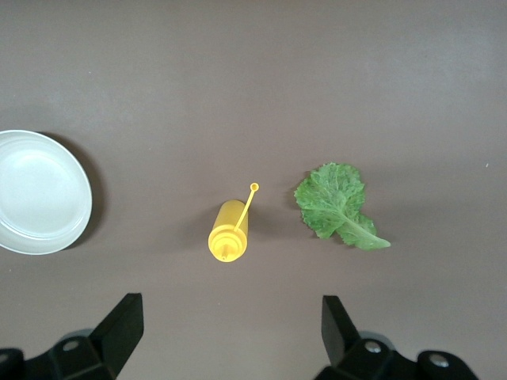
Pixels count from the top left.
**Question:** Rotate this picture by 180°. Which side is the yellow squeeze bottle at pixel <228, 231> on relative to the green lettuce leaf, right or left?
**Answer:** right

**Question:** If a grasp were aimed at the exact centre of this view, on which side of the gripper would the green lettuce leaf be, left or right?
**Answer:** right

